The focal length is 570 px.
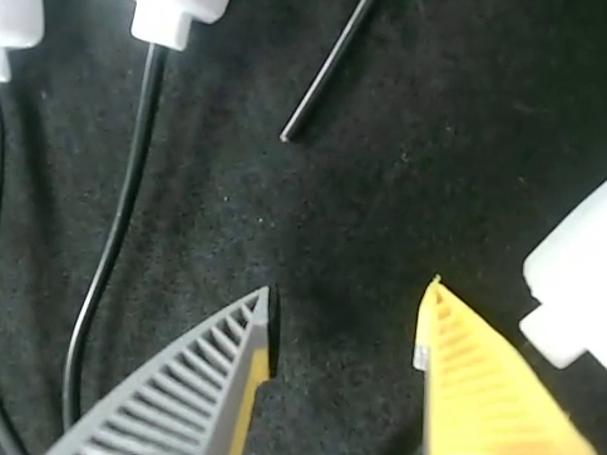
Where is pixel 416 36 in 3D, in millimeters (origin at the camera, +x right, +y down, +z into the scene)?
(24, -40, 119)

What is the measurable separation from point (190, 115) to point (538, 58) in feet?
0.250

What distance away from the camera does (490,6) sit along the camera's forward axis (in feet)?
0.378

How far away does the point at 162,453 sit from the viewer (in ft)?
0.263

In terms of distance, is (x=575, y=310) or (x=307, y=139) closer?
(x=575, y=310)

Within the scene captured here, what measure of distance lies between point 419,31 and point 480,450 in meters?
0.081

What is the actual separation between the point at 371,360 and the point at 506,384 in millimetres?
39

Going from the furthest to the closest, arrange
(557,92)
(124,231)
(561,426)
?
1. (124,231)
2. (557,92)
3. (561,426)

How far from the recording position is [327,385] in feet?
0.441

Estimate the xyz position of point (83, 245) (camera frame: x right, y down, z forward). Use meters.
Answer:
(-0.055, 0.004, 0.143)

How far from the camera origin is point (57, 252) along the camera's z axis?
14.4 cm

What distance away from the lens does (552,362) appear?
120mm

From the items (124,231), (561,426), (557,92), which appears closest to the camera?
(561,426)

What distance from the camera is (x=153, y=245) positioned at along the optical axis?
0.139 m

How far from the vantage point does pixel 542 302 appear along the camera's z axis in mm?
120

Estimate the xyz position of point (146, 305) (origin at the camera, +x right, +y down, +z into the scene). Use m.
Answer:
(-0.039, 0.019, 0.141)

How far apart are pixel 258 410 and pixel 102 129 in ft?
0.254

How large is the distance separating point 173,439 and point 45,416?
8.8 centimetres

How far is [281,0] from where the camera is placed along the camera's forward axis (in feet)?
0.405

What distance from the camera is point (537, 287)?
4.51 inches

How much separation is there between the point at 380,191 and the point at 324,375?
0.148ft

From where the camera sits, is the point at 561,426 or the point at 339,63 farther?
the point at 339,63

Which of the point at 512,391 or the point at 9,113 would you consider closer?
the point at 512,391
